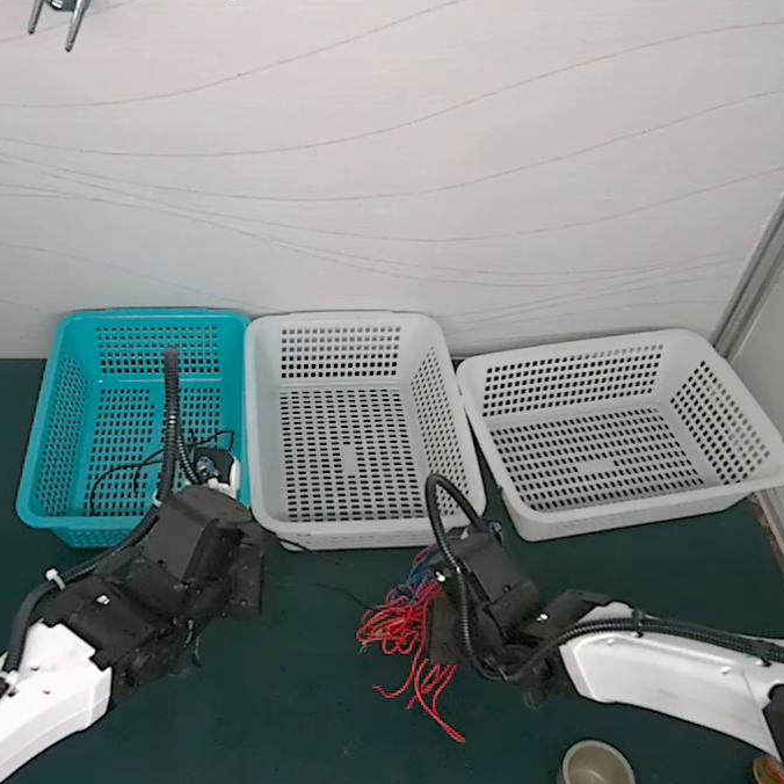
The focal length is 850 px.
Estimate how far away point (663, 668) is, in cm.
57.4
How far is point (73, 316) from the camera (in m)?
1.144
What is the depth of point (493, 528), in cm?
84.2
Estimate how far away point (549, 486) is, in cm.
102.0
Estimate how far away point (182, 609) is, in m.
0.616
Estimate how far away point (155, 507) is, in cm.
62.4
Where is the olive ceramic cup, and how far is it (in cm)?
(596, 781), 85.6 cm
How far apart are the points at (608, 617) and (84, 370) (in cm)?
78.9
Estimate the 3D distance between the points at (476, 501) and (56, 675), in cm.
56.1
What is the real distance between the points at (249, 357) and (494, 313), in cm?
35.2
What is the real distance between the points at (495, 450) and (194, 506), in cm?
52.8
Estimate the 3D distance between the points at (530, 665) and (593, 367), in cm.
52.9
